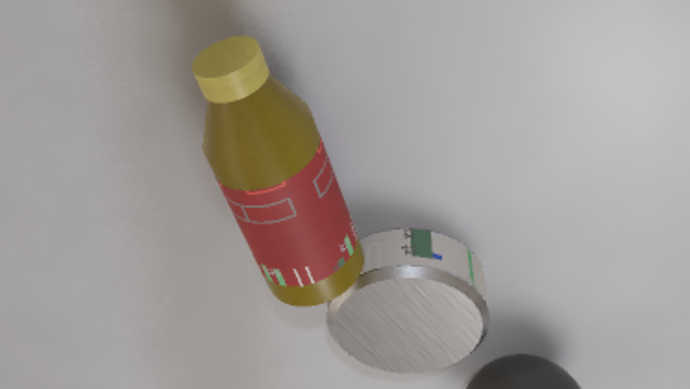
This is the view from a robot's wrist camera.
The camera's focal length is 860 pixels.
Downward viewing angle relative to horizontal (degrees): 48°
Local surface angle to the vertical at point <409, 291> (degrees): 90°
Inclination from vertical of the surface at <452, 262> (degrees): 0°
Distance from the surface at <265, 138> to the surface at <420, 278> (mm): 118 mm
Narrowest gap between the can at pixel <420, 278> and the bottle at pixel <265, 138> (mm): 5 mm
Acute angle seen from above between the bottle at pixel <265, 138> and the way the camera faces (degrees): 18°
